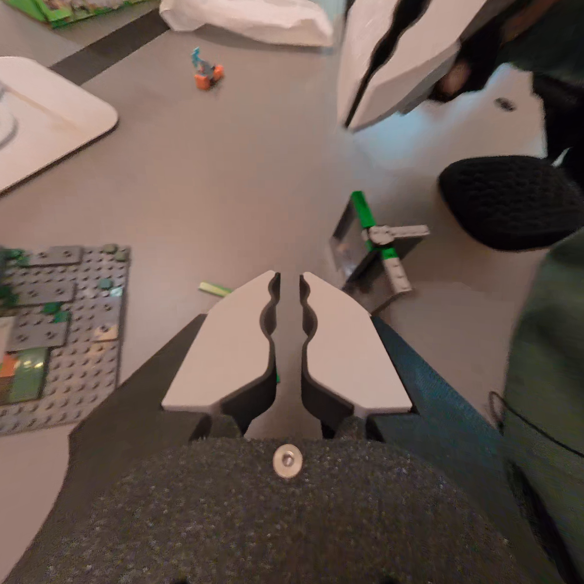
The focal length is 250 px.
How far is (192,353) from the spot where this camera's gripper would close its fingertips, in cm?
7.9

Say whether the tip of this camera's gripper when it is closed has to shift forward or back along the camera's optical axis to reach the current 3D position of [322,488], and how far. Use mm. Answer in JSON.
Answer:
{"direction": "back", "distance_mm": 98}

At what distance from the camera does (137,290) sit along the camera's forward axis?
193mm

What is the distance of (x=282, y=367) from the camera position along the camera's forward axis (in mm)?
186

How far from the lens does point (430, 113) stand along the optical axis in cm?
36.1

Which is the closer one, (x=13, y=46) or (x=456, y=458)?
(x=456, y=458)

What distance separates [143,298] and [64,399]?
0.078 m

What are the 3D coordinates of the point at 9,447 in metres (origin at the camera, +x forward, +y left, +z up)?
(0.145, 0.167, -0.092)

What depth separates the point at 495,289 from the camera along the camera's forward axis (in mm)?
244

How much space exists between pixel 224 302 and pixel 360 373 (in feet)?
0.192

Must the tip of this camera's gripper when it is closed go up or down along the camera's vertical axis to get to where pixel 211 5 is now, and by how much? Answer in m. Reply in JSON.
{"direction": "up", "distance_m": 0.378}

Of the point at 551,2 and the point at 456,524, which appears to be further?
the point at 551,2

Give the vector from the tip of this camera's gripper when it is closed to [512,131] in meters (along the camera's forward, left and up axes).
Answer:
(0.227, -0.335, 0.233)

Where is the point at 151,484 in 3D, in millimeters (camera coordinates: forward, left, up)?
(45, 26, -35)

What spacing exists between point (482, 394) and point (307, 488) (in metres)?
0.220

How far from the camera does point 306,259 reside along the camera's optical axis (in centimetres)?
22.8

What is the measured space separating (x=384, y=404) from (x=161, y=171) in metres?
0.281

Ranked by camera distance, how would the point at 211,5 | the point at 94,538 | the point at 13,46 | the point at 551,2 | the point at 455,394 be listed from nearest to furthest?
the point at 94,538, the point at 455,394, the point at 551,2, the point at 13,46, the point at 211,5

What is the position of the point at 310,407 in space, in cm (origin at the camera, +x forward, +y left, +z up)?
(7.5, -0.6, -3.5)

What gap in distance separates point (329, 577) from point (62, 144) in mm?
353

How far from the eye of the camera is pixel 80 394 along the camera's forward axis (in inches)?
6.19

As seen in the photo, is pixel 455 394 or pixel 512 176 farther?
pixel 512 176

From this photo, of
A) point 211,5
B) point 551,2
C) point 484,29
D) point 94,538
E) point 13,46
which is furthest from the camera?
point 211,5

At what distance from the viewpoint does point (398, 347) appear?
8.1 cm

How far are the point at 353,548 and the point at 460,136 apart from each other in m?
0.464

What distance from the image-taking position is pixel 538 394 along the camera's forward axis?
0.571ft

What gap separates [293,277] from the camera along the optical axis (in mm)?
219
